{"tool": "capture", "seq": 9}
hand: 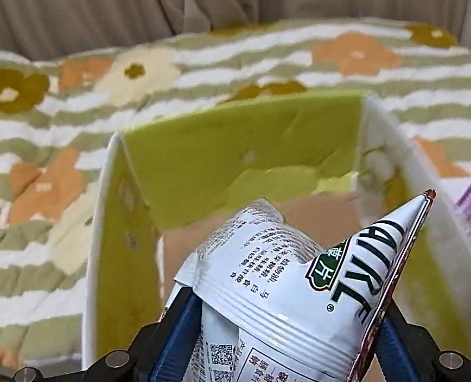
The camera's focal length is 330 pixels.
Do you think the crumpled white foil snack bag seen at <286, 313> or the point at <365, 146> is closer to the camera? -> crumpled white foil snack bag seen at <286, 313>
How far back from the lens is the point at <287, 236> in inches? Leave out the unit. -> 4.5
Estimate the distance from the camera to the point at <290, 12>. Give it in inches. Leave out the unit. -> 42.7
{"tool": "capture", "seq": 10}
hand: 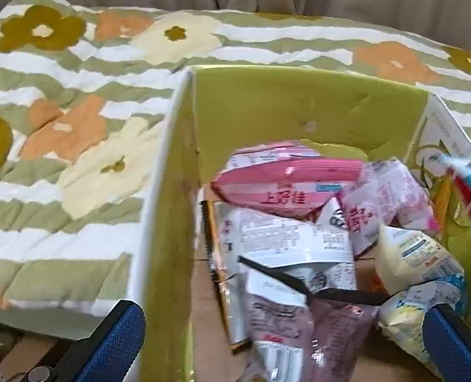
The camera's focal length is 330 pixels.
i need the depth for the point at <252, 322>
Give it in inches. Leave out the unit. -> 7.0
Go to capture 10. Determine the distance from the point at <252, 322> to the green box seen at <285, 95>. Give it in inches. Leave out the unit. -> 7.7
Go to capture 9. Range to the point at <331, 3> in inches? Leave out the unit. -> 41.6
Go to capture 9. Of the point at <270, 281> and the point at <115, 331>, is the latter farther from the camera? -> yes
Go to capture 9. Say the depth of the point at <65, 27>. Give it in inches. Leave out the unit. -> 37.8
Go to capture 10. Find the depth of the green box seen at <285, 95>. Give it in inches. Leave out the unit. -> 11.4
